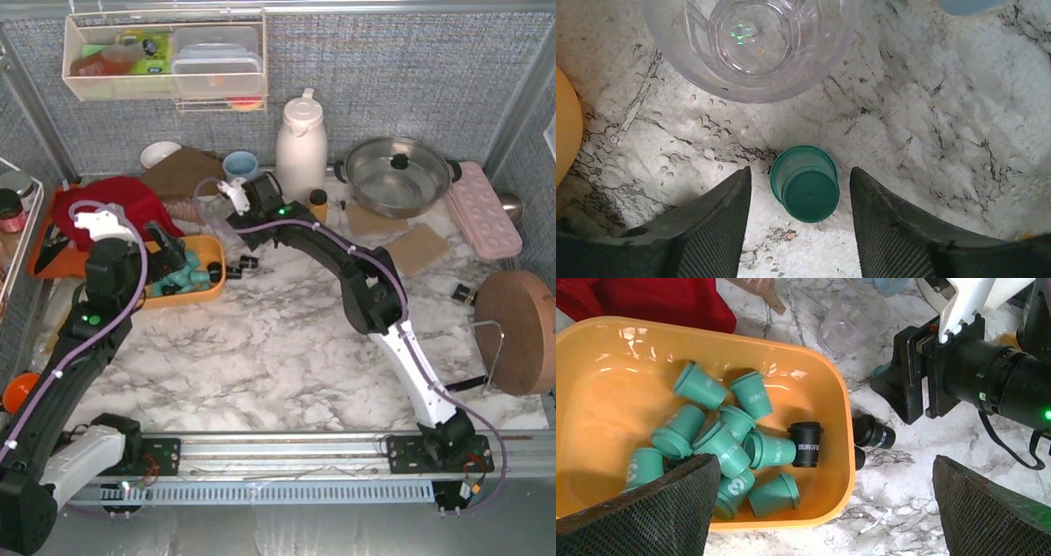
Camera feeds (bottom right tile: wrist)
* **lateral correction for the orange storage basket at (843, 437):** Right.
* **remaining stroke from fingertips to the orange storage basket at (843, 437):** 12.8 cm.
